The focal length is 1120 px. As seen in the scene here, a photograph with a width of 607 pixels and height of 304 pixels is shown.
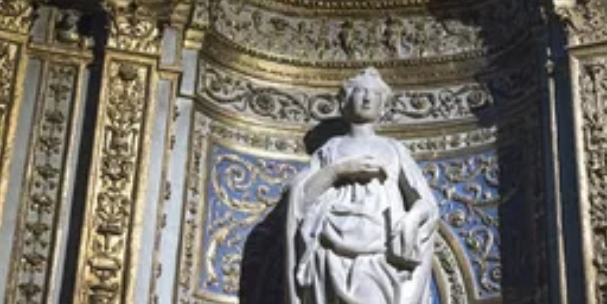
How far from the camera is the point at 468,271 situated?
8531mm

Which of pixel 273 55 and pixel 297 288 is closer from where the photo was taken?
pixel 297 288

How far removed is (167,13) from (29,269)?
7.37 ft

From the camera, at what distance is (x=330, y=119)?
9.40m

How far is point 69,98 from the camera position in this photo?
8389 millimetres

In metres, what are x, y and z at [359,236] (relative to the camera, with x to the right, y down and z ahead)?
(0.36, 0.55, 7.25)

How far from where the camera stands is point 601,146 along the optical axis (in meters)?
7.79

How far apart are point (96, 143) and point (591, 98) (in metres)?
3.59

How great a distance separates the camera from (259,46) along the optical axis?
9.64 meters

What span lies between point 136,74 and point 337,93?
1.69 m

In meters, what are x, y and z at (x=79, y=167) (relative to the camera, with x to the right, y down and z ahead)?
(-1.62, 0.11, 8.19)

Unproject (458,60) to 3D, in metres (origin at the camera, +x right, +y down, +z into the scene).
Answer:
(1.30, -0.76, 9.33)

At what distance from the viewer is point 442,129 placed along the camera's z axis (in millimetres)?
9144

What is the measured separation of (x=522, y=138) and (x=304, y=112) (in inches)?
74.2

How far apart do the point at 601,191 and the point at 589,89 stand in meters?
0.81

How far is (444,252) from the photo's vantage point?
866cm

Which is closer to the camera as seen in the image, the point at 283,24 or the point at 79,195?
the point at 79,195

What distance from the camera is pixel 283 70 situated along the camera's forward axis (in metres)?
9.58

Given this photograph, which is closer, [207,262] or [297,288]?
[297,288]

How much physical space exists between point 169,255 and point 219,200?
83cm

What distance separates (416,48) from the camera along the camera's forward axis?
9.55m
